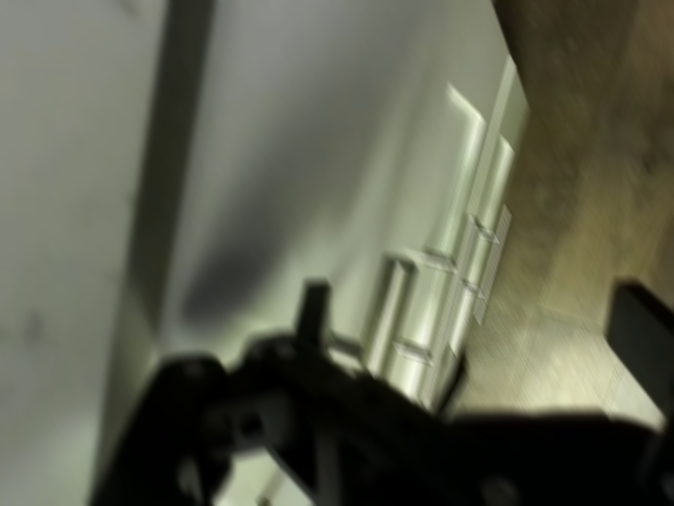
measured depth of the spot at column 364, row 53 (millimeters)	182
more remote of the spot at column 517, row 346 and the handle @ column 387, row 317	spot at column 517, row 346
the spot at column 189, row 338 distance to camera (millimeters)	129
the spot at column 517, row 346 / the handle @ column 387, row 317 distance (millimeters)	835
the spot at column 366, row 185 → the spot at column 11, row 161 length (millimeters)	164
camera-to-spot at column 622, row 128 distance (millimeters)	831
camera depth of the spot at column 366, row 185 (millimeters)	222
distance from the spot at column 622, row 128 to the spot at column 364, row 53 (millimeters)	812
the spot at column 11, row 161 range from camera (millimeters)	68
